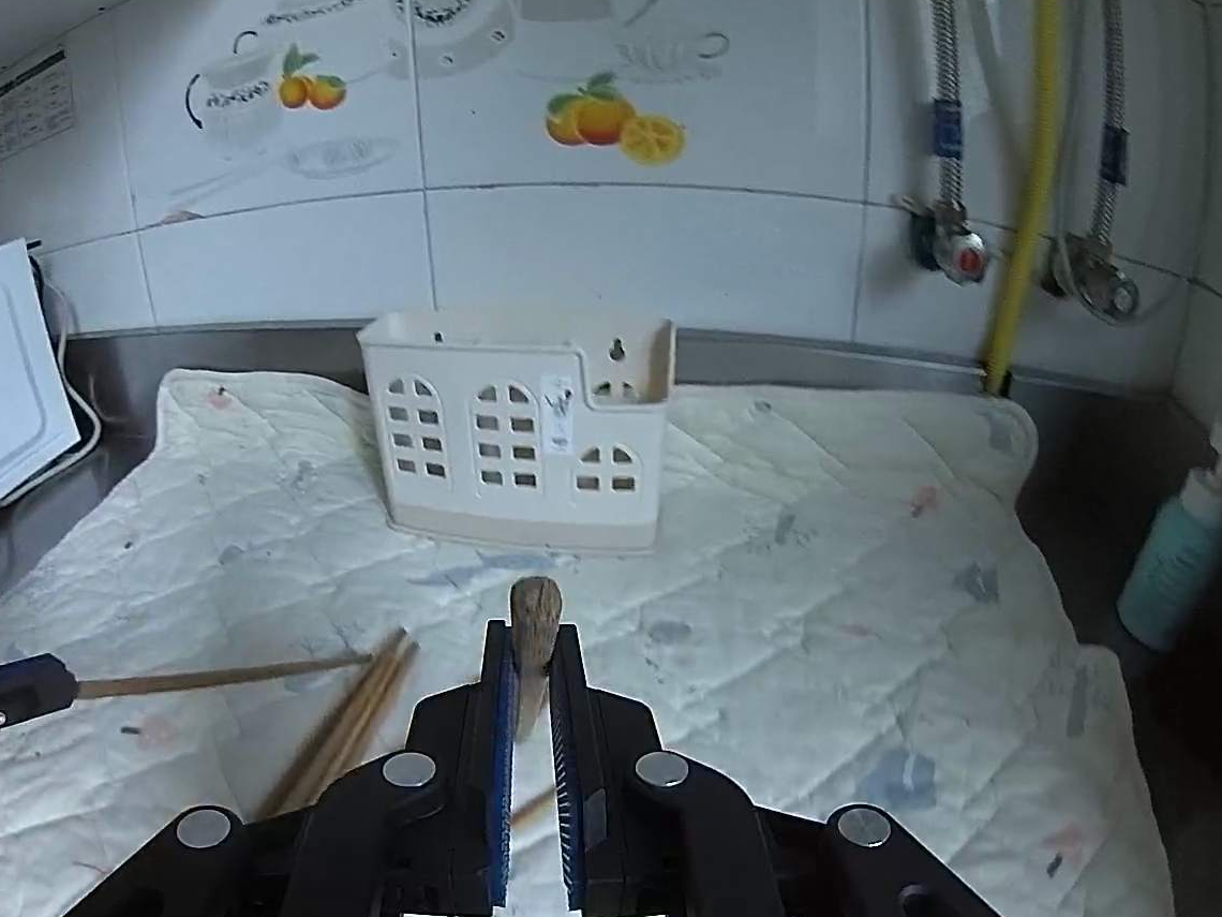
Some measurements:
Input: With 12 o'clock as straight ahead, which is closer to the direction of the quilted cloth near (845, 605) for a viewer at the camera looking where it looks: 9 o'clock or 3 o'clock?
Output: 3 o'clock
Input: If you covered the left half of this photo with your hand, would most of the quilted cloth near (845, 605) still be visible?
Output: yes
